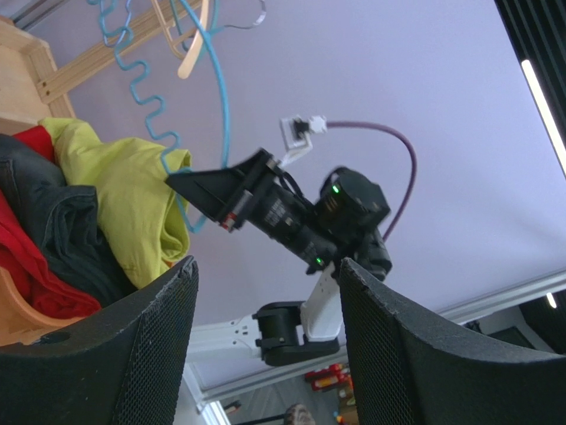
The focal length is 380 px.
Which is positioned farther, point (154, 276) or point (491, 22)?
point (491, 22)

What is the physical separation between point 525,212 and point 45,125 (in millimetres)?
874

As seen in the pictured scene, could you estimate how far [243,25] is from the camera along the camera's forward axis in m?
0.81

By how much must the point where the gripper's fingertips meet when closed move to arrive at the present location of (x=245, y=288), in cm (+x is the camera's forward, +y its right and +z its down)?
(73.4, -8.2, 15.5)

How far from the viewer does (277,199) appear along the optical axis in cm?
43.0

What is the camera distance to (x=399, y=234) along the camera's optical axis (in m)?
0.82

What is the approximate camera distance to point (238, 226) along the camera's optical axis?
0.43 m

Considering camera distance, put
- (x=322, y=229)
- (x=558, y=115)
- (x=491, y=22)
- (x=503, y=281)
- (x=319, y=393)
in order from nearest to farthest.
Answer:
1. (x=322, y=229)
2. (x=491, y=22)
3. (x=503, y=281)
4. (x=558, y=115)
5. (x=319, y=393)

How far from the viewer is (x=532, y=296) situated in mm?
778

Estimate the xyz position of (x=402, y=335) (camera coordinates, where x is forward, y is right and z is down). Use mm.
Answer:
(80, 25, 26)

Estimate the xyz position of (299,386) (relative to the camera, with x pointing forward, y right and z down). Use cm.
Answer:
(373.6, 15.6, 170.6)

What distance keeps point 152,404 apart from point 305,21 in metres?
0.82

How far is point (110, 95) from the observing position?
2.871ft

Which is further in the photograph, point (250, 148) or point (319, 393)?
point (319, 393)

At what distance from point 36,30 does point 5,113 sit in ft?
1.17

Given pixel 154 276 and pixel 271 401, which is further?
pixel 271 401

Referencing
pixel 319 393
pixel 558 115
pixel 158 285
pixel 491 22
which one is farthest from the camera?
pixel 319 393

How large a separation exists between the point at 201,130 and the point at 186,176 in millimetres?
438

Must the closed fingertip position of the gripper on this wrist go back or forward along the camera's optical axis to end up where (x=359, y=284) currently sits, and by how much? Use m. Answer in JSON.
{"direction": "back", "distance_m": 0.032}

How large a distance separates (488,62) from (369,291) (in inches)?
31.10

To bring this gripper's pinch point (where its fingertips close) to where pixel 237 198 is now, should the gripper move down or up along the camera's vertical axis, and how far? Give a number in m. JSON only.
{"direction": "up", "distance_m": 0.036}

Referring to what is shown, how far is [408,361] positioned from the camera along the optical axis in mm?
75

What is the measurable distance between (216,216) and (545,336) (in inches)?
234.48

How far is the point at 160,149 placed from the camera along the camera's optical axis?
1.684 ft

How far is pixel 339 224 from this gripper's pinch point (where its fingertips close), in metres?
0.27

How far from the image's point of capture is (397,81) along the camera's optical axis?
2.524ft

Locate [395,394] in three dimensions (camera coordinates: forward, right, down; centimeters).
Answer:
(8.3, 2.4, 4.0)
